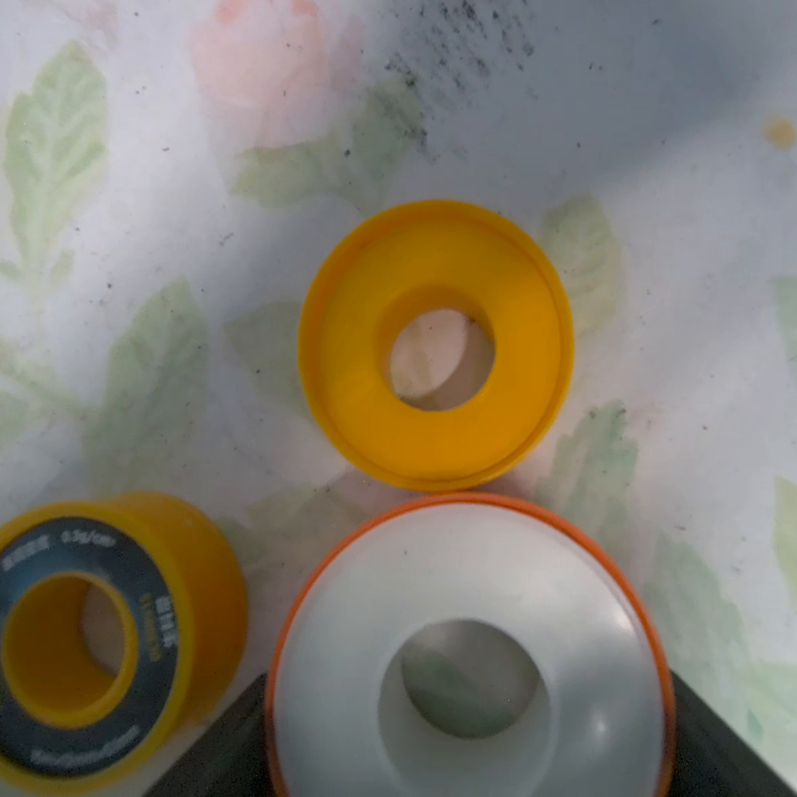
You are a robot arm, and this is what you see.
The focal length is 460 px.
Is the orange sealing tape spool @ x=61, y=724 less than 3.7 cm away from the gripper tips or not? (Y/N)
N
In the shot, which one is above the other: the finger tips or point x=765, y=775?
the finger tips
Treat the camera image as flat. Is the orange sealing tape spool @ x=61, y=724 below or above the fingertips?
below
